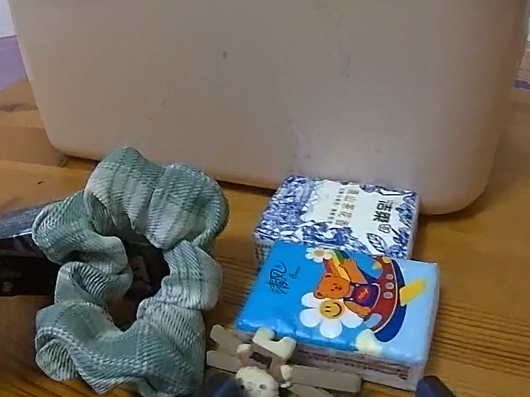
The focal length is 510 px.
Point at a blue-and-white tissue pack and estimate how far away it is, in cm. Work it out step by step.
Position in the image: (338, 212)
Edge pixels: (261, 217), (418, 219)
Apparent span = √((418 - 261)² + (219 - 217)²) = 157 px
Real span ≈ 6.6 cm
Distance from the camera = focal length × real span / apparent span = 510 × 6.6 / 157 = 21.4 cm
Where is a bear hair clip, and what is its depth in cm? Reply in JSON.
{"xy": [270, 371], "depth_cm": 16.2}
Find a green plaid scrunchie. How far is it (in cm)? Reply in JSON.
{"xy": [135, 269], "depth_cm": 18.1}
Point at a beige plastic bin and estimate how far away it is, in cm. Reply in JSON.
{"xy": [277, 65], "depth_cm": 19.9}
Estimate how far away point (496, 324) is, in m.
0.20
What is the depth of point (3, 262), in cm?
16.5
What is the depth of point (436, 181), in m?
0.22
